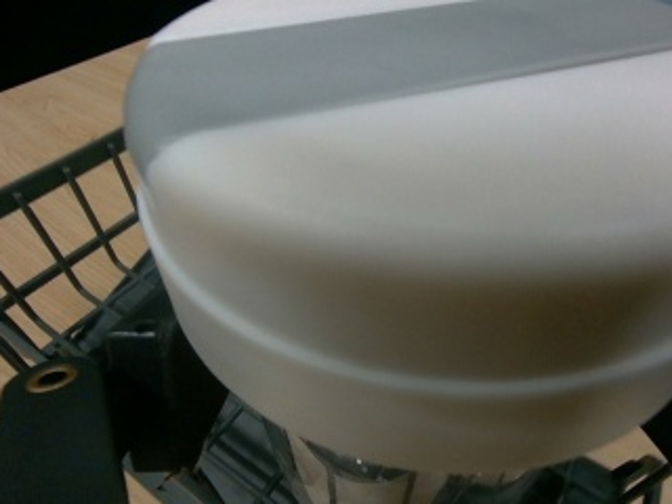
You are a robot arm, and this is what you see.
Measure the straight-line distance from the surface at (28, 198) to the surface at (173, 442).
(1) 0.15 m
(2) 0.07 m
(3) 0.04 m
1
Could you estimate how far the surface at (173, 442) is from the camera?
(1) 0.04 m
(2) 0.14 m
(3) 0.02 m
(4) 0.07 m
4
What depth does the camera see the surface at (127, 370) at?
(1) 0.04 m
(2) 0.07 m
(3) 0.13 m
2
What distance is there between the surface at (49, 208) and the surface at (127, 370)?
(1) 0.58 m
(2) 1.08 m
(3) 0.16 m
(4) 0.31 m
4
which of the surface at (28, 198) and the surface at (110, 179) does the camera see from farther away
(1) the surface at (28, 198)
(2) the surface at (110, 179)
2
